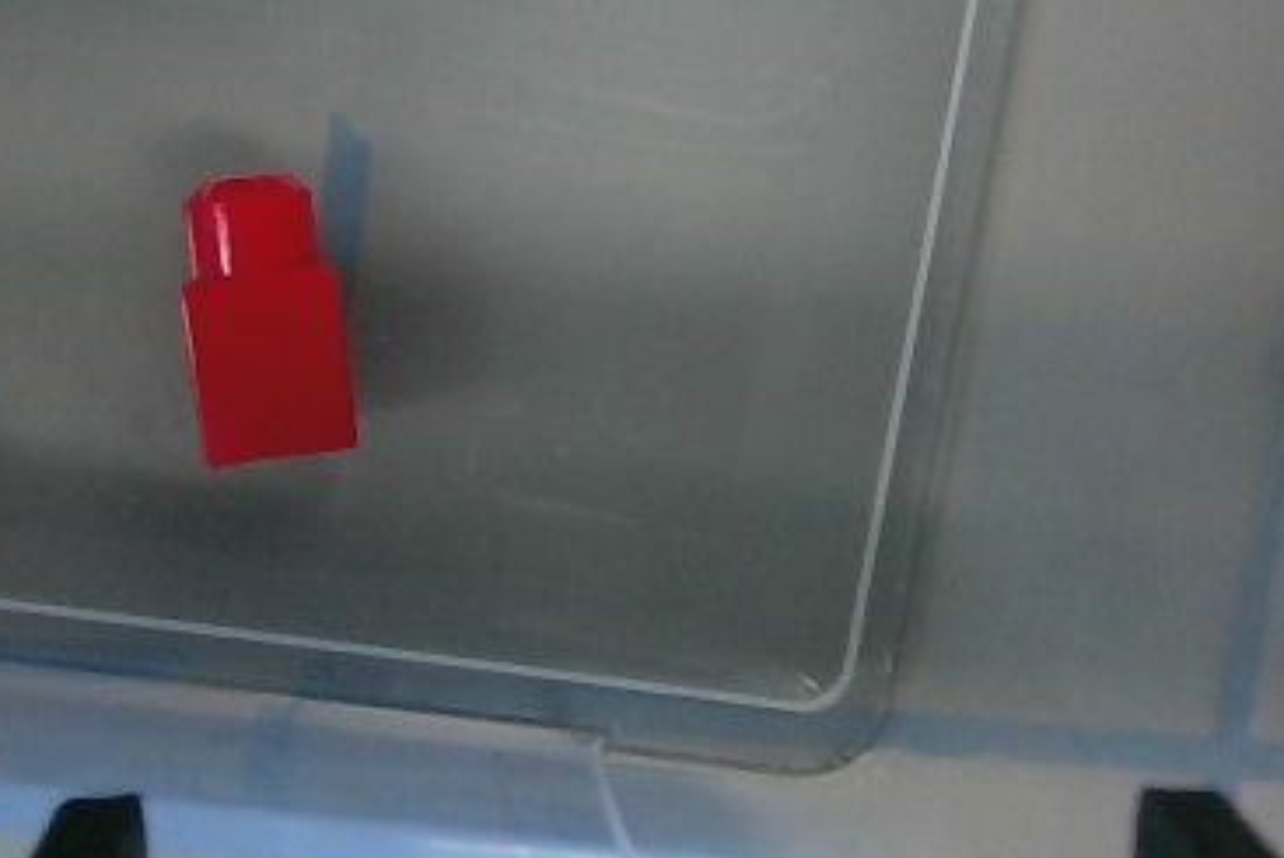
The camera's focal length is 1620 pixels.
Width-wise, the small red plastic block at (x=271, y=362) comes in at 3.0 cm.
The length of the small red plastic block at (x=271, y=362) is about 5.7 cm.
